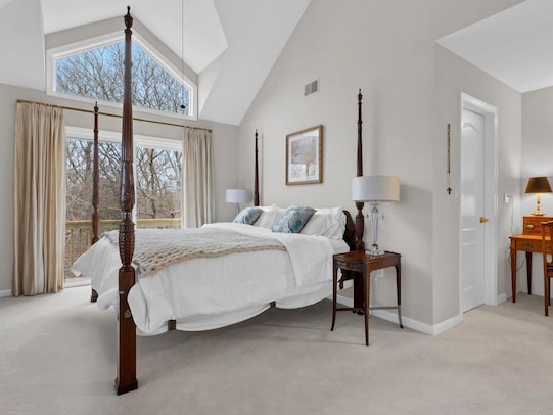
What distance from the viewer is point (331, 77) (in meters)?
3.69

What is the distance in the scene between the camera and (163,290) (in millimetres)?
2044

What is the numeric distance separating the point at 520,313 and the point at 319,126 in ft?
9.55

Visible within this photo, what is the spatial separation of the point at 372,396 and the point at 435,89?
243 cm

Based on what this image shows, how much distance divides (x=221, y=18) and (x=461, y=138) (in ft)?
10.7

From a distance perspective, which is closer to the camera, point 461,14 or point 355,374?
point 355,374

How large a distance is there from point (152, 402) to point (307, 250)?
1565mm

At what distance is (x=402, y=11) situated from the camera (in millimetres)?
2920

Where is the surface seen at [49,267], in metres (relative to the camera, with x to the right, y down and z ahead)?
(-2.81, 0.74, 3.92)

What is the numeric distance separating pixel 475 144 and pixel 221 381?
3.43m

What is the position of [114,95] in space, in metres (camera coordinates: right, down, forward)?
(-2.35, -1.63, 4.59)

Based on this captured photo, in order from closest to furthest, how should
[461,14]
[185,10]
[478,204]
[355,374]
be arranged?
[355,374] < [461,14] < [478,204] < [185,10]

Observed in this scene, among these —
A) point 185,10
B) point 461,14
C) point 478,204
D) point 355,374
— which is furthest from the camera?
point 185,10

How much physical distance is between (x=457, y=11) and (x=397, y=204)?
1.67 meters

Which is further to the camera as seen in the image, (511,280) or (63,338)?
(511,280)

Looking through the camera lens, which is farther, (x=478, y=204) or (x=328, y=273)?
(x=478, y=204)

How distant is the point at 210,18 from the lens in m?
4.18

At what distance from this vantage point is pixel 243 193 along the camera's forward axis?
16.4ft

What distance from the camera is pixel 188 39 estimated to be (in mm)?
4663

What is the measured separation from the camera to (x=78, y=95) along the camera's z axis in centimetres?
427

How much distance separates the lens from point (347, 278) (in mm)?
3118

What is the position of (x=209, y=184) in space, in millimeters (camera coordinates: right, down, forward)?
(-1116, -382, 5217)

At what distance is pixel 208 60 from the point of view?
16.1ft
